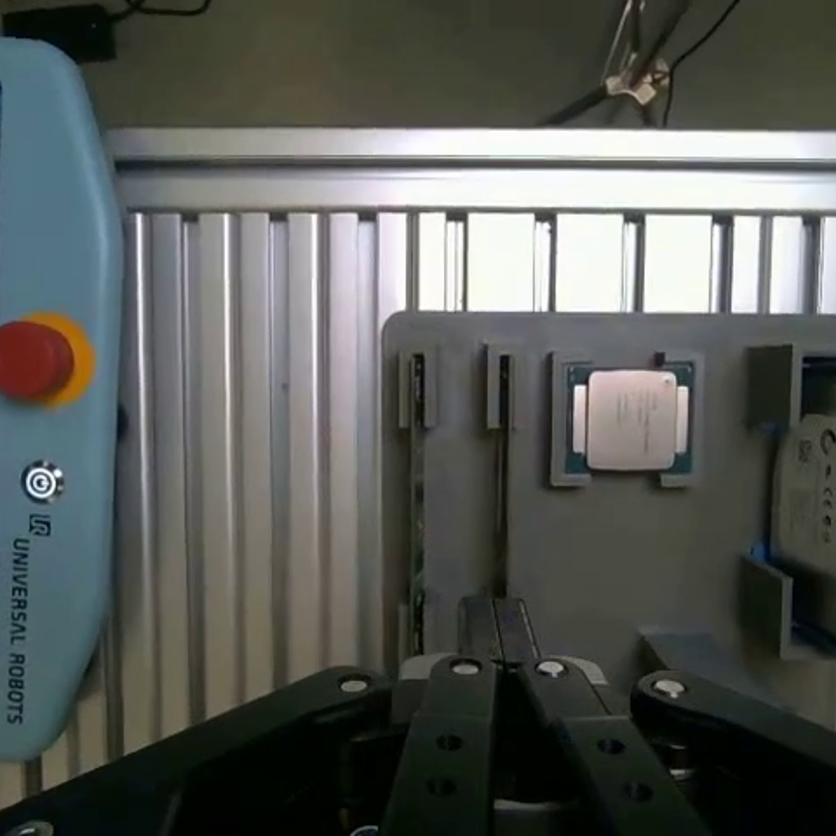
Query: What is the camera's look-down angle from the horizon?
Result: 87°.
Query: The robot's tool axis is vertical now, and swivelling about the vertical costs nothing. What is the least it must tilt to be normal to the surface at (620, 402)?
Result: 1°.
